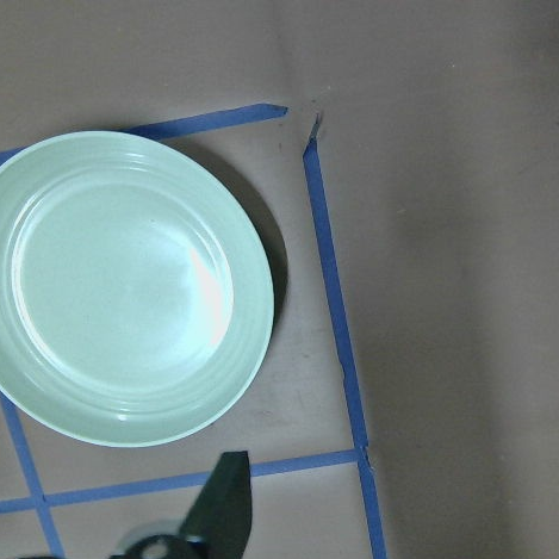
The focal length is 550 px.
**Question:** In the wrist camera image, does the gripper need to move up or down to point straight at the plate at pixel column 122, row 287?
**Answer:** Up

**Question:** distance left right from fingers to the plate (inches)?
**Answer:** Left: 6.7 inches

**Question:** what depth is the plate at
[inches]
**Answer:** 14.2 inches

